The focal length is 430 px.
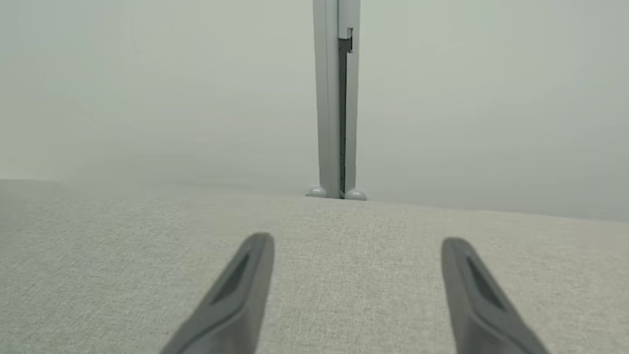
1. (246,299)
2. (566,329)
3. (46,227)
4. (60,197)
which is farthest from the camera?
(60,197)

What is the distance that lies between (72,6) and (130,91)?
0.148 metres

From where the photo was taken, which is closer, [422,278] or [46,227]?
[422,278]

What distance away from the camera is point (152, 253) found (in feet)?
1.143

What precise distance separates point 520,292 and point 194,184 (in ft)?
2.138

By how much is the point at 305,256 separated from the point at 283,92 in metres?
0.425

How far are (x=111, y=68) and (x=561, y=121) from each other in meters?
0.721

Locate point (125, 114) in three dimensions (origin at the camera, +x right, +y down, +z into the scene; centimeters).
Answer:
(-32.4, -10.5, 79.7)

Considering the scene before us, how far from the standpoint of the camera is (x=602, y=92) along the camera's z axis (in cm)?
58.3

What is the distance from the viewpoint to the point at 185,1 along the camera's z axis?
0.694 m

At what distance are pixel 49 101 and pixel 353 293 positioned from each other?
759 millimetres

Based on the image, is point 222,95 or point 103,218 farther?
point 222,95

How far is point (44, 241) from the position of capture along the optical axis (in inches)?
14.90

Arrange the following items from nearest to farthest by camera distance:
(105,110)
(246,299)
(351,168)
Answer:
(246,299)
(351,168)
(105,110)

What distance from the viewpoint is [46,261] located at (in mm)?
344

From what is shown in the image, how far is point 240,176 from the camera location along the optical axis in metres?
0.789

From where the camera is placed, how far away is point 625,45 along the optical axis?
555 mm

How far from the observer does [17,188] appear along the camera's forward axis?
1.666 ft

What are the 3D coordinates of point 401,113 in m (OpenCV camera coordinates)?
(0.136, -0.098, 0.676)

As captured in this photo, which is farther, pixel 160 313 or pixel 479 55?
pixel 479 55

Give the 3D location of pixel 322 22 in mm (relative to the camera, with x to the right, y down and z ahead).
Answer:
(13, -224, 658)

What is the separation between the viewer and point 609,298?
270mm

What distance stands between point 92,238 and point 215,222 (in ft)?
0.326
